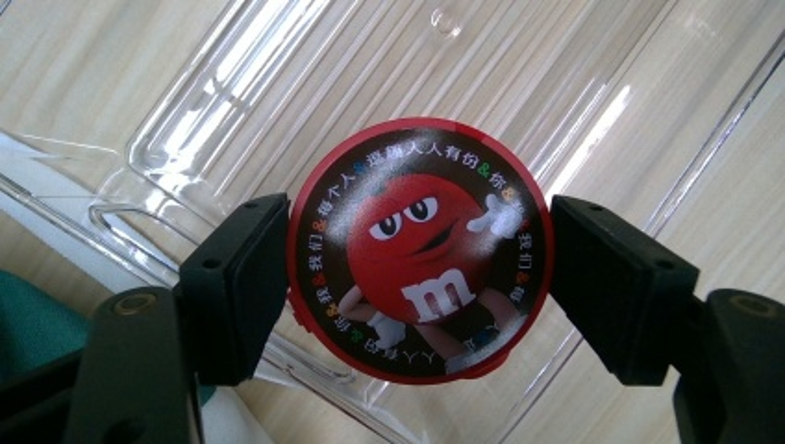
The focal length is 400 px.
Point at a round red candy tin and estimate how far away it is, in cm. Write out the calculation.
Position in the image: (421, 239)
Edge pixels: (287, 251), (552, 251)
Apparent size = 552 − 287 = 265 px
Physical size ≈ 5.8 cm
Depth = focal length × physical size / apparent size = 400 × 5.8 / 265 = 8.8 cm
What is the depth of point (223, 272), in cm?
6.8
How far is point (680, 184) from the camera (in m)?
0.187
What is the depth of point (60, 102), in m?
0.164
